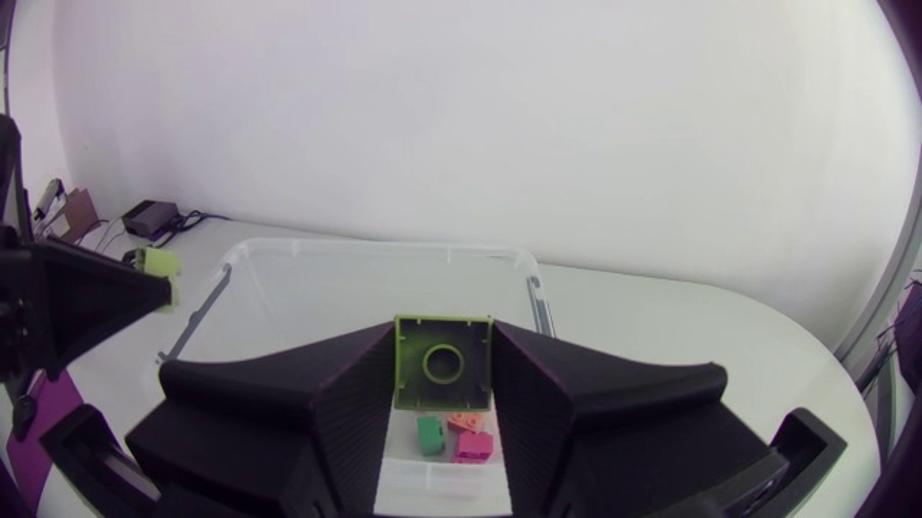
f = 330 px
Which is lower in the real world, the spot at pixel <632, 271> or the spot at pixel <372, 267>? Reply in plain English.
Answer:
It's the spot at pixel <632, 271>.
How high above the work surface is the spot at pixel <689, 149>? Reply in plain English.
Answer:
Its height is 0.237 m.
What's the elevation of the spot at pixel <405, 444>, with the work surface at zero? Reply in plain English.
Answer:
Its height is 0.000 m.
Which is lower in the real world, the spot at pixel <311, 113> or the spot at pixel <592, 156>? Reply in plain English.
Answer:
The spot at pixel <592, 156> is lower.
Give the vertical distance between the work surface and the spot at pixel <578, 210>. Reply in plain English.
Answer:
It's 0.102 m up.
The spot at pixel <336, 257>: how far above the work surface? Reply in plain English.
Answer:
It's 0.164 m up.
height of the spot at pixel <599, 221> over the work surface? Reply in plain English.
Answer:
It's 0.088 m up.
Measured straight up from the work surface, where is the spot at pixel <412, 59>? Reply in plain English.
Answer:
Its height is 0.320 m.
